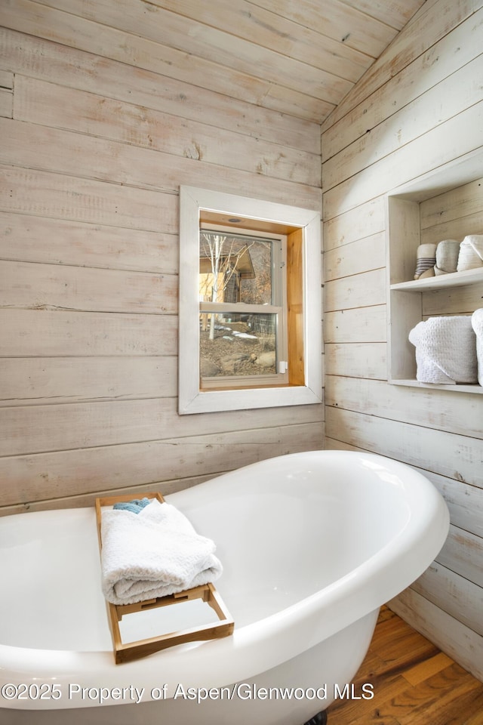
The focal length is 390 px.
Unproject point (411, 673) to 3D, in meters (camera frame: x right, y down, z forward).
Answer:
(0.57, 1.04, 1.29)

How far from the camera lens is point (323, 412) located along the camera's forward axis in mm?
2004

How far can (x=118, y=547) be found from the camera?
0.90 m

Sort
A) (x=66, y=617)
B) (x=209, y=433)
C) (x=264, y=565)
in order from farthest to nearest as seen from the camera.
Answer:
(x=209, y=433), (x=264, y=565), (x=66, y=617)

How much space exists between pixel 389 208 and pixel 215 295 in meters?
0.88

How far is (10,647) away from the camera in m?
0.66

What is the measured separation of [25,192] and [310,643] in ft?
5.27

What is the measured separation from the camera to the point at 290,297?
2066mm

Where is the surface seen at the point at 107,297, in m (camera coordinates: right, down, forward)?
(-0.52, -0.26, 1.52)

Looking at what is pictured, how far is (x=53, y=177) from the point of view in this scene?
1.43 m

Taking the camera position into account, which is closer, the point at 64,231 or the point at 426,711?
the point at 426,711

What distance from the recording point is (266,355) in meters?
2.06

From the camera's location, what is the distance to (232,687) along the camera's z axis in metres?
0.73

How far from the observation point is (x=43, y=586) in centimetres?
112

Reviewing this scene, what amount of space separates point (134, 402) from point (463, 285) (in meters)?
1.34

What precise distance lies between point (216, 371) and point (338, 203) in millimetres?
1011

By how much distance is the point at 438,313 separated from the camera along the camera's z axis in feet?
5.07

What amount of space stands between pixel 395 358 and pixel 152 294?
3.39 feet

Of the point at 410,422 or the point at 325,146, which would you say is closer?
the point at 410,422

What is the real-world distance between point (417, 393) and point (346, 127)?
128 cm

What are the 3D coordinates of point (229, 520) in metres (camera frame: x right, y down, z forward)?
(-0.04, 0.57, 1.40)

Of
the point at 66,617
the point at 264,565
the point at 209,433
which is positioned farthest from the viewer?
the point at 209,433
